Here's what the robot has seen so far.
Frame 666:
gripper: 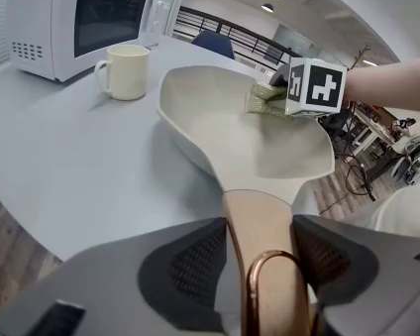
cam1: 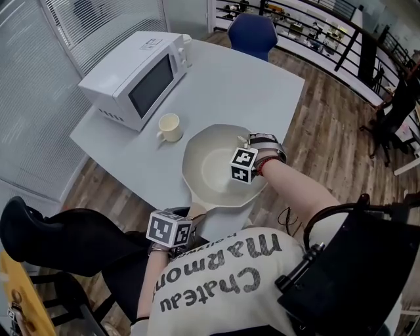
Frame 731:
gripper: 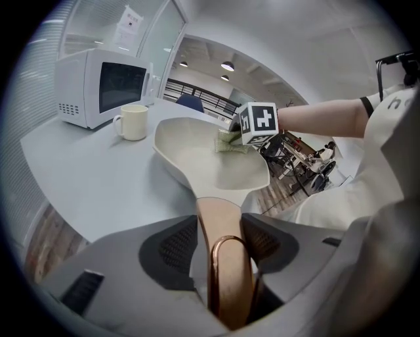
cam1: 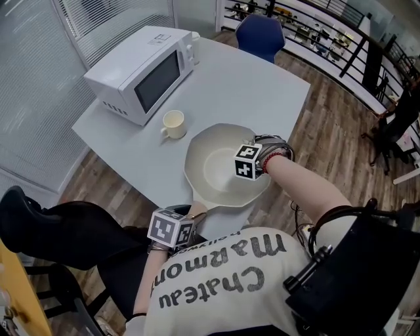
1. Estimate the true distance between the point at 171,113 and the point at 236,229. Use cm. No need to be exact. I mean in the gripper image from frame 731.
67
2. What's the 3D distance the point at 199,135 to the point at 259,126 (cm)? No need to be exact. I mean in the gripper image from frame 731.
22
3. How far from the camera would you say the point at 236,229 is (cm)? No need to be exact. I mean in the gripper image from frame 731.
8
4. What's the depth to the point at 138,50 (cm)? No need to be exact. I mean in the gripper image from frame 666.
25
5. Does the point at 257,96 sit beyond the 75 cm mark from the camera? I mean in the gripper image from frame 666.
No
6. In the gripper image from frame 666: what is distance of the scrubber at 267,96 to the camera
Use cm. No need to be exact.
29
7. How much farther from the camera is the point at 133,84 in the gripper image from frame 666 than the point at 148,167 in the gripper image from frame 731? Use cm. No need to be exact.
7
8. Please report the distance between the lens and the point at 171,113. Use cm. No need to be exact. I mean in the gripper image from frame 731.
54
